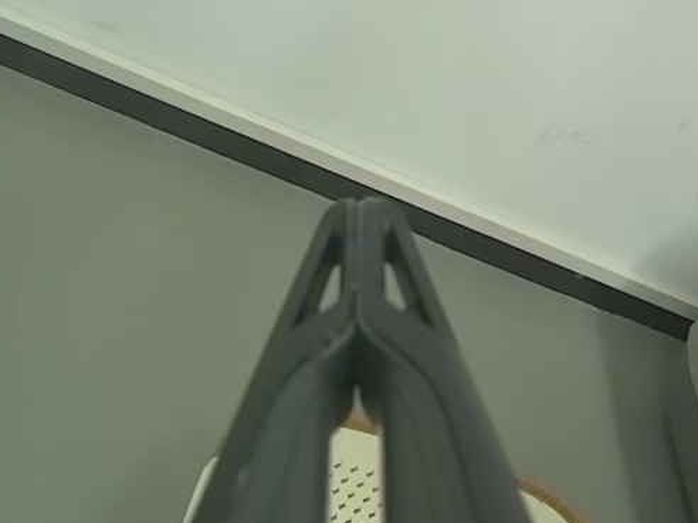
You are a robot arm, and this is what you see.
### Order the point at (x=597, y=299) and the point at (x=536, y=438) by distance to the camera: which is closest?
The point at (x=536, y=438)

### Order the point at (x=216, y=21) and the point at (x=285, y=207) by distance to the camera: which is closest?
The point at (x=216, y=21)

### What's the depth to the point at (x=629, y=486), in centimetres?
73.1 cm

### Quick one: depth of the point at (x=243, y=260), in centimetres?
69.4 cm

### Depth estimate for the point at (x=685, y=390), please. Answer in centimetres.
72.8 cm

